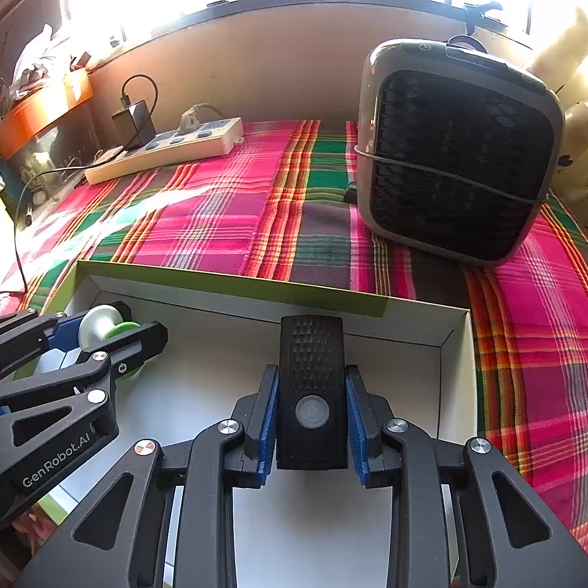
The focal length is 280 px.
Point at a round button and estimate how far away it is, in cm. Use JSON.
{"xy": [311, 409], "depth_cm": 9.9}
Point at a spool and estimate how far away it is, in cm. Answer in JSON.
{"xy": [103, 321], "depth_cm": 12.3}
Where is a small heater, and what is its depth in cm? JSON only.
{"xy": [460, 133], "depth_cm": 10.1}
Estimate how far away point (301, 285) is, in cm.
12.0
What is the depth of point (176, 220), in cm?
21.1
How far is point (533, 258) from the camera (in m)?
0.172
